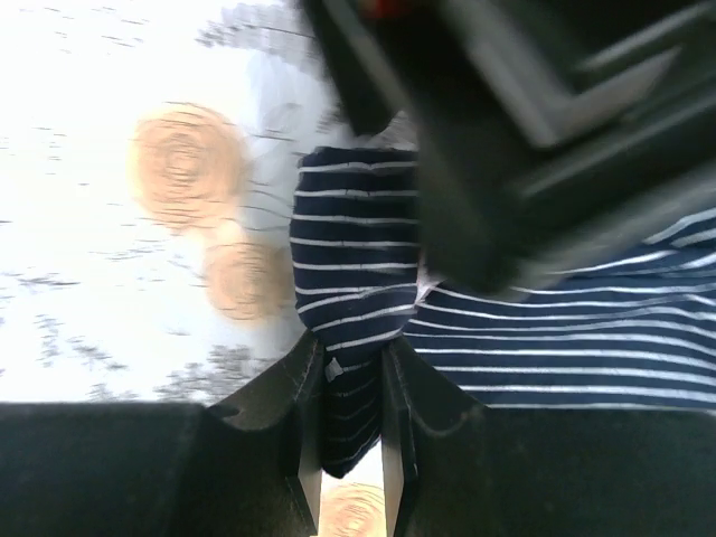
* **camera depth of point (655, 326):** 5.8 inches
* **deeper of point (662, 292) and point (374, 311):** Point (662, 292)
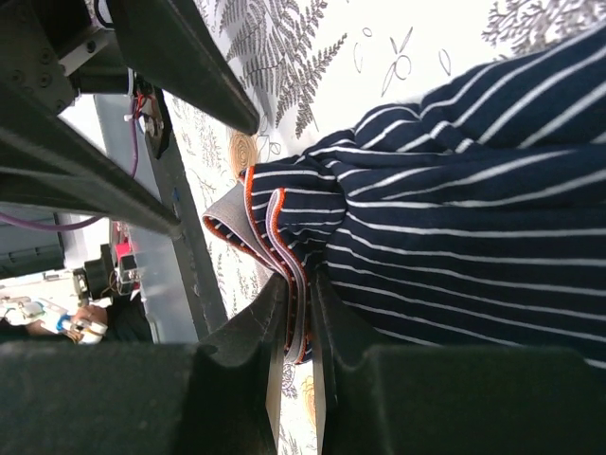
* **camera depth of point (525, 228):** 2.8 inches
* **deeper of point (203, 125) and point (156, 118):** Point (156, 118)
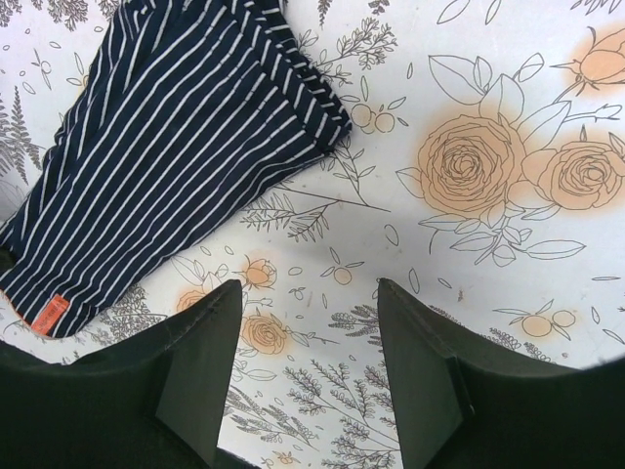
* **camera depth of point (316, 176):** 7.0 inches
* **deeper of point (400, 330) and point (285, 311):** Point (285, 311)
